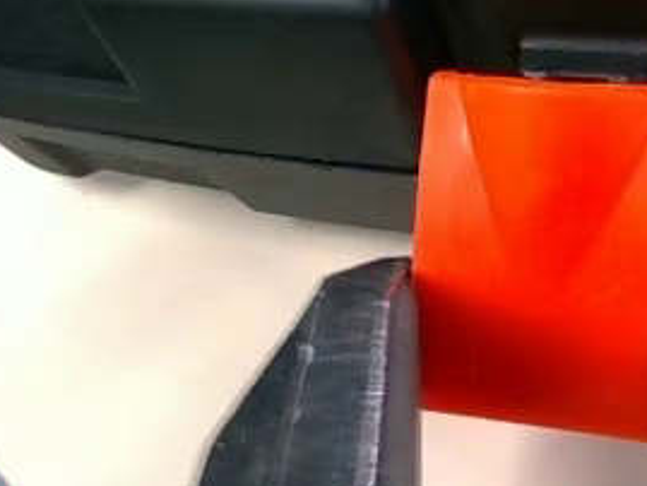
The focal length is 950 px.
The camera depth at the orange latch at (561, 256) is 0.10m.
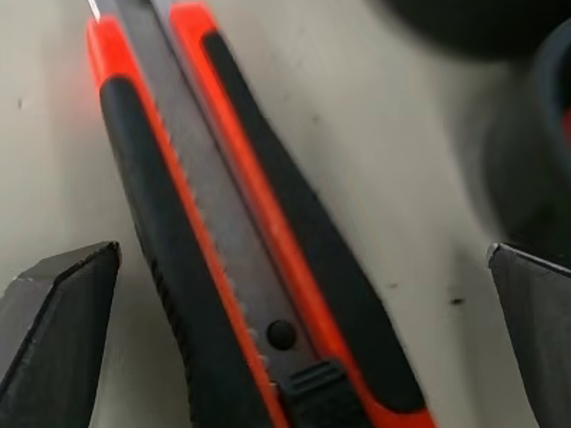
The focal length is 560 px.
The camera depth at the utility knife at (235, 303) is 0.09m.
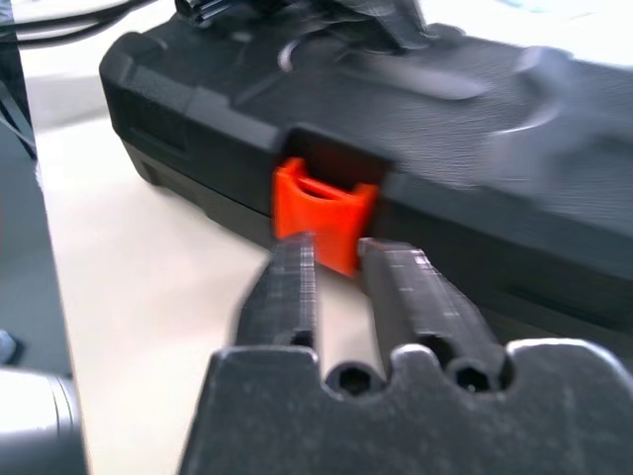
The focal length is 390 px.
The camera depth at the latch at (326, 210) is 0.12m.
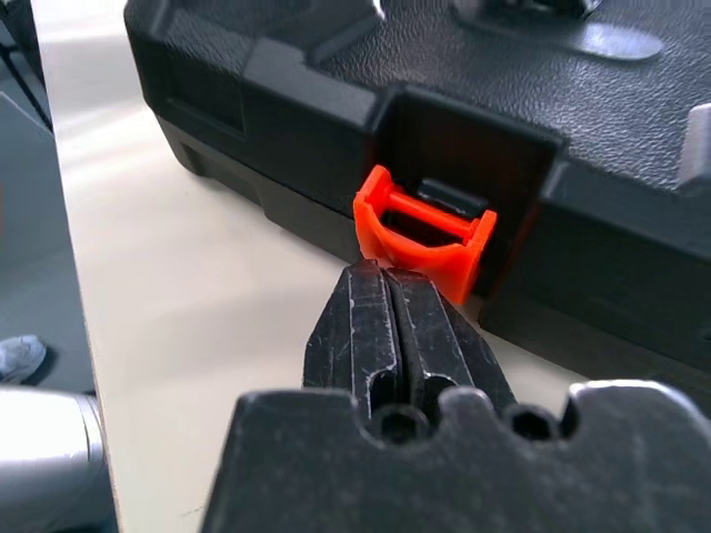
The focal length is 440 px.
The camera depth at the case wall at (277, 100) is 0.11m.
